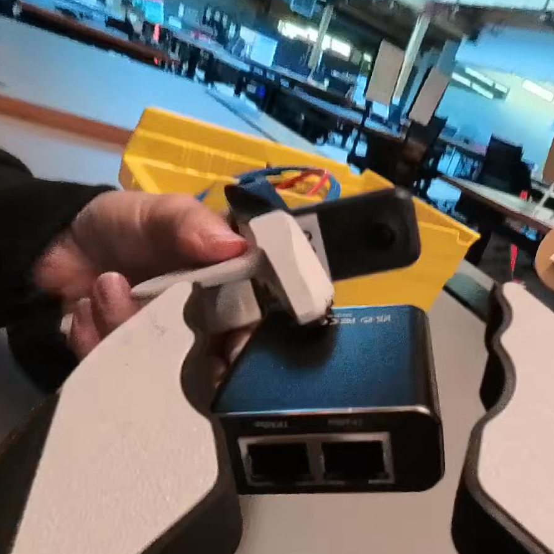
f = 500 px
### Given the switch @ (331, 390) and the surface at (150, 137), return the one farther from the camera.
the surface at (150, 137)

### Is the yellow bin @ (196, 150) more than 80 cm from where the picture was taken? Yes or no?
no

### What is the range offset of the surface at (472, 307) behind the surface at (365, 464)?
around 51.1 cm

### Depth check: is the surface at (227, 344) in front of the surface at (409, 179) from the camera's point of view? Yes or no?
yes

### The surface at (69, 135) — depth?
around 73.5 cm

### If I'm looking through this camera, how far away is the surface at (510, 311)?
around 10.5 cm

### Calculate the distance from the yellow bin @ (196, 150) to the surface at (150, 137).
around 4.5 cm

